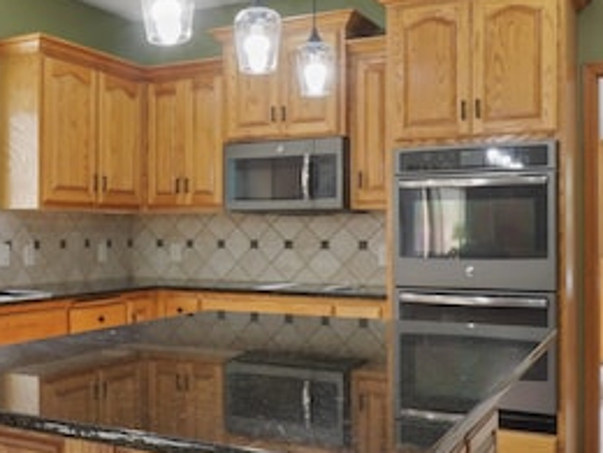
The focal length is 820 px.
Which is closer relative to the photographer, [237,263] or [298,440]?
[298,440]

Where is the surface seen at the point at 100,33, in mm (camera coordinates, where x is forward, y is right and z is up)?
(5384, -1355, 1300)

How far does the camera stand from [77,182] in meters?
4.61

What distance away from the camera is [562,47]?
406 cm

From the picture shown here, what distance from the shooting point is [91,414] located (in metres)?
1.34

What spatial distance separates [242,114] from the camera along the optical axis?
192 inches

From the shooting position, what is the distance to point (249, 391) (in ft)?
5.35

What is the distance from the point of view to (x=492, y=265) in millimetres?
4113

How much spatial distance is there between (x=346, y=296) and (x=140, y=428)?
3.25 meters

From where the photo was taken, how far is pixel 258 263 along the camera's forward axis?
17.3 ft

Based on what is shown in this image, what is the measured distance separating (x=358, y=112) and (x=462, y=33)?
76 cm

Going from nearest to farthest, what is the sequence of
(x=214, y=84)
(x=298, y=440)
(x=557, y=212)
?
(x=298, y=440), (x=557, y=212), (x=214, y=84)

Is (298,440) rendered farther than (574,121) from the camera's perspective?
No

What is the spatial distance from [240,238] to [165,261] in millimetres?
601

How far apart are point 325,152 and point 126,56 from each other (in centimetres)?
180

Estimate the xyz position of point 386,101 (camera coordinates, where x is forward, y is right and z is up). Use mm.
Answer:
(4555, 431, 671)

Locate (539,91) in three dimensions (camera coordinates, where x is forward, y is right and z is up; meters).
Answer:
(4.07, 1.08, 0.62)

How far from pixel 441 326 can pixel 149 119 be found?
3.07m

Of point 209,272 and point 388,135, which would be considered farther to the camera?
point 209,272

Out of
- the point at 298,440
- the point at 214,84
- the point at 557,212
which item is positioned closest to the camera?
the point at 298,440

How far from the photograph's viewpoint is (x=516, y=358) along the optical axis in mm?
2077

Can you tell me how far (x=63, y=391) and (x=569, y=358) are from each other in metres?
3.22

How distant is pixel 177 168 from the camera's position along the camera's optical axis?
17.0 ft
